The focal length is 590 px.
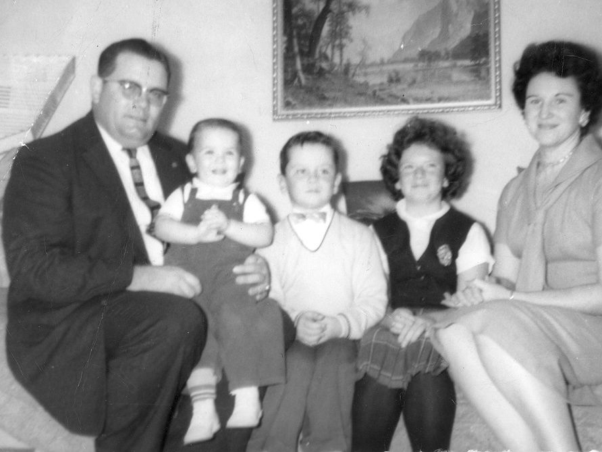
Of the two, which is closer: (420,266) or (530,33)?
(420,266)

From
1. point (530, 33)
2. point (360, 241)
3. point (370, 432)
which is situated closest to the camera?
point (370, 432)

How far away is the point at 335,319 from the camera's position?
178 centimetres

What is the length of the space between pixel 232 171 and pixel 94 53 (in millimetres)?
1338

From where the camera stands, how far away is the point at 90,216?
1.84 m

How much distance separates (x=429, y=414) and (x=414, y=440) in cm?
9

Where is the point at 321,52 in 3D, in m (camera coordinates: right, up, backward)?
(0.09, 0.80, -2.69)

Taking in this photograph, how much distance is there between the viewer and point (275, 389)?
1.70 metres

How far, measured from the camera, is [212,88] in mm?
2773

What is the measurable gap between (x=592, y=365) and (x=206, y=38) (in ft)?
6.89

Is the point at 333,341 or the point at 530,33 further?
the point at 530,33

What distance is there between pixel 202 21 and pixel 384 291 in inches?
62.4

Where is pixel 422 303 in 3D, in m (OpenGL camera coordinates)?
(0.42, -0.26, -2.00)

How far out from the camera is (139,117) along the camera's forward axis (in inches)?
78.7

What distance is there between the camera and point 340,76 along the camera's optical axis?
2687 mm

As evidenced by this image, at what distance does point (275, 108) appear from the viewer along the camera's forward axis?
8.97 feet

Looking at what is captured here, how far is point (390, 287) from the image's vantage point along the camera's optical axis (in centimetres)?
206

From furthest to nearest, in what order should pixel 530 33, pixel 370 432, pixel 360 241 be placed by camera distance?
pixel 530 33 → pixel 360 241 → pixel 370 432

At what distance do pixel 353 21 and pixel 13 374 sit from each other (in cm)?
198

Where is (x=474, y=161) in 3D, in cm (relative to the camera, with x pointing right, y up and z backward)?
(80, 30, -267)

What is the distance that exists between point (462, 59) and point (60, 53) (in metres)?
1.82

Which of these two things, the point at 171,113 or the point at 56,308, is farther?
the point at 171,113

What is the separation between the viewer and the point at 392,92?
8.76ft
